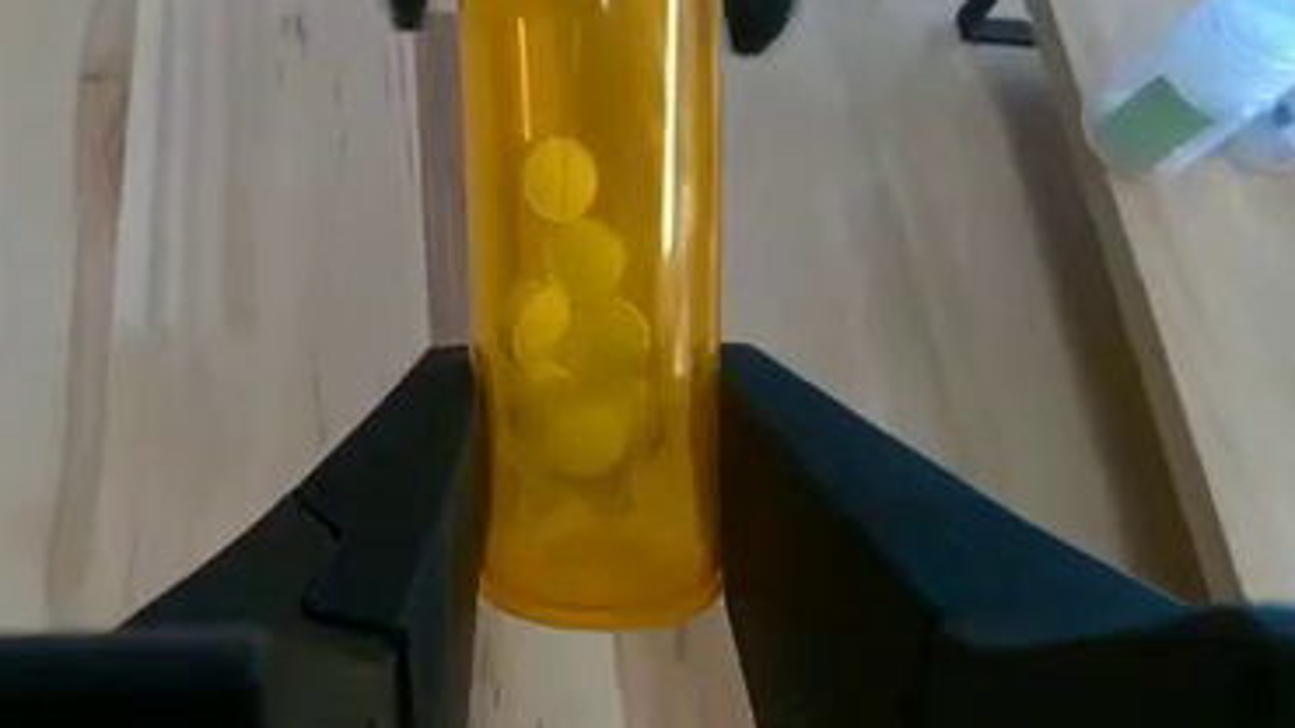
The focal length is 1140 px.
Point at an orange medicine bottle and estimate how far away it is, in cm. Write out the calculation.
Location: (582, 327)
Opposite edges: (467, 245), (722, 245)
Span in pixels = 722 - 467 = 255 px
Actual span ≈ 2.2 cm
Distance from the camera = focal length * actual span / span in pixels = 1140 * 2.2 / 255 = 9.8 cm
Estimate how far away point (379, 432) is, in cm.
8.5
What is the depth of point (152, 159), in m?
0.337
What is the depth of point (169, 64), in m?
0.353
